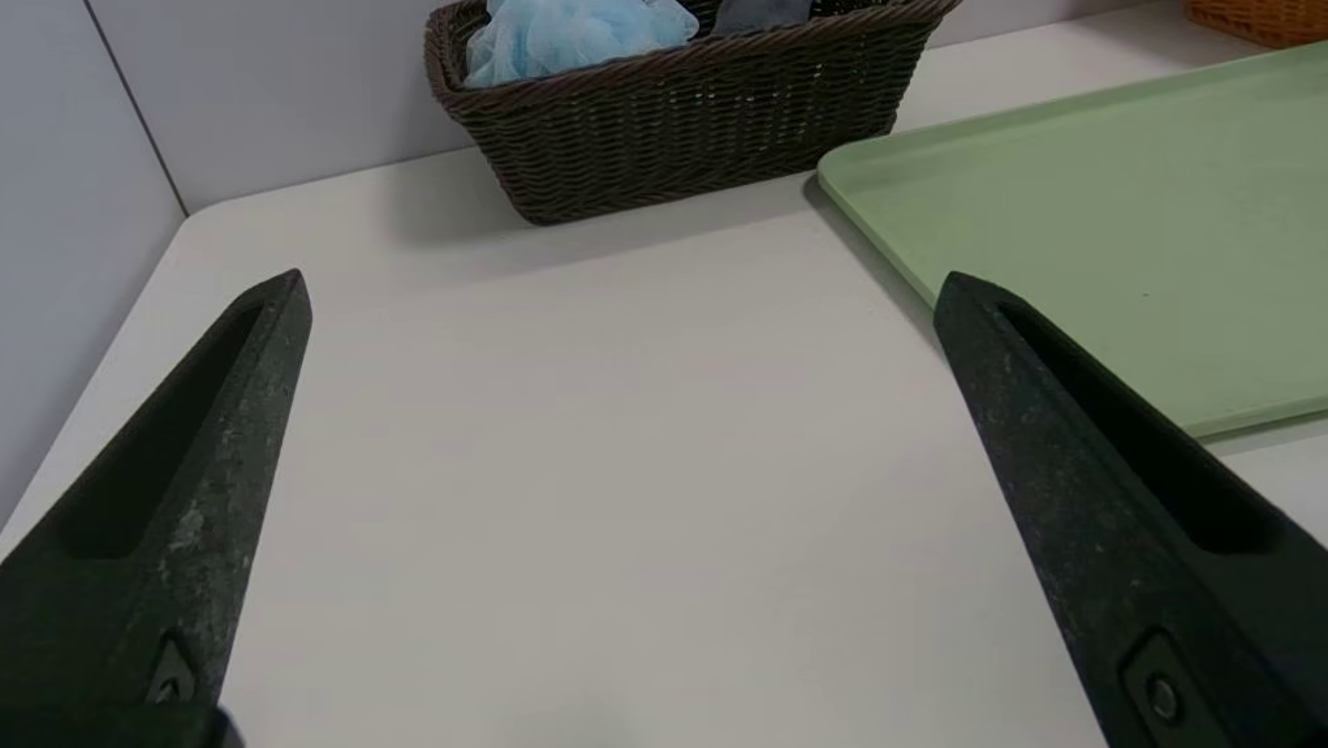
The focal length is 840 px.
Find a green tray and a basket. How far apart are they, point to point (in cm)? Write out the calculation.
Green tray: pixel (1165, 203), depth ≈ 40.1 cm
Basket: pixel (663, 125), depth ≈ 46.7 cm
Gap across the image ≈ 23.9 cm
Depth gap = 46.7 − 40.1 = 6.6 cm
Straight-line distance = √(gap across the image² + depth gap²) = √(23.9² + 6.6²) = 24.8 cm
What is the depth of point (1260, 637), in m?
0.065
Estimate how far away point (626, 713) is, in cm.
25.0
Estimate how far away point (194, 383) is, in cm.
9.4
